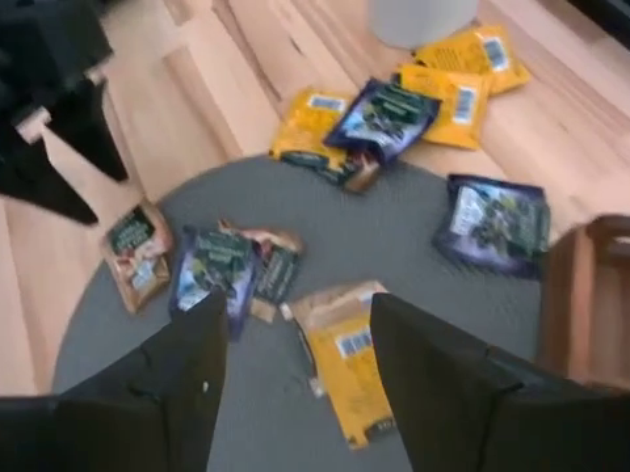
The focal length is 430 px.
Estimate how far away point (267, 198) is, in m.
0.34
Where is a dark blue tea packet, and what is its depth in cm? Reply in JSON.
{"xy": [218, 261], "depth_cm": 32.1}
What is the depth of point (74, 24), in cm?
23.4
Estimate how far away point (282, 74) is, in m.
0.39
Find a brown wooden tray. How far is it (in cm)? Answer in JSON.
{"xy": [614, 283], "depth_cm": 25.3}
